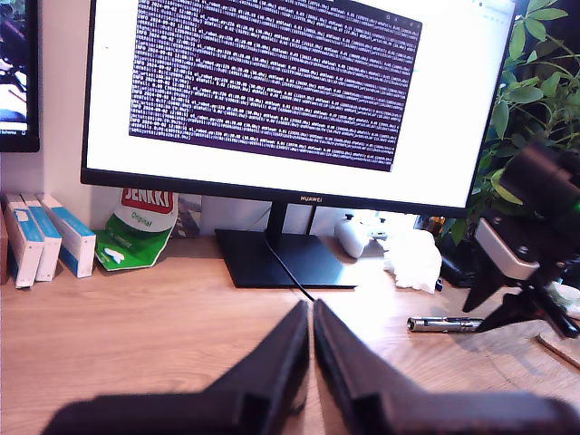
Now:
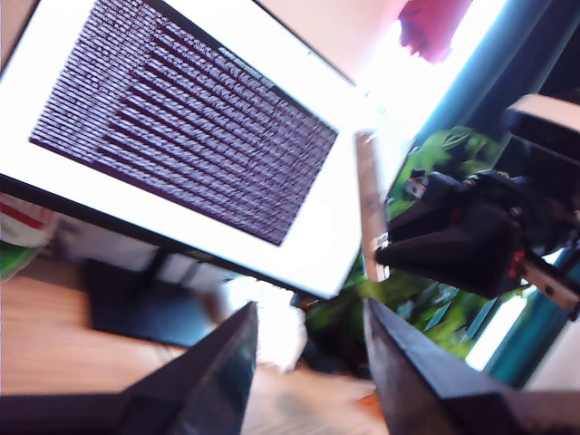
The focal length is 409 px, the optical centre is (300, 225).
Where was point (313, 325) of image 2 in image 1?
[445, 244]
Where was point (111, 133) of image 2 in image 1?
[195, 105]
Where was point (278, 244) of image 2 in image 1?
[387, 169]
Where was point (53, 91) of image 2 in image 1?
[134, 81]
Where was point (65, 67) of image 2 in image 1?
[136, 55]
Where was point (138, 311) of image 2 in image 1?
[271, 265]
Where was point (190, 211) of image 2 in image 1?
[290, 159]
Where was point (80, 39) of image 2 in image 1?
[139, 23]
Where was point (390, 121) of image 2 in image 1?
out of view
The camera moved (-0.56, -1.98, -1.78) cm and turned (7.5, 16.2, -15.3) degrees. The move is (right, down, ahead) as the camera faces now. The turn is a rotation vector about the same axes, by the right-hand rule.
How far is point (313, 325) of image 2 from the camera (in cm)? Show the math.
Match in image 1: (445, 244)
Lens distortion: small
Without the rotation = (445, 244) rotated by (-7.5, -16.2, 15.3) degrees = (310, 317)
Parallax in y = 317 - 325 = -8 px, too small to triangulate
Estimated depth ≈ 82.5 cm
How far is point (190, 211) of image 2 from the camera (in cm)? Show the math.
Match in image 1: (290, 159)
Lens distortion: small
Without the rotation = (290, 159) rotated by (-7.5, -16.2, 15.3) degrees = (184, 195)
Parallax in y = 195 - 211 = -16 px
Pixels from centre = 195 - 225 = -30 px
Depth = (focal length · move down - pixels from centre · move ahead) / parallax = (409 · (-1.98) - (-30) · (-1.78)) / (-16) = (-809.82 - 53.4) / (-16) = -863.22 / (-16) = 54.0 cm
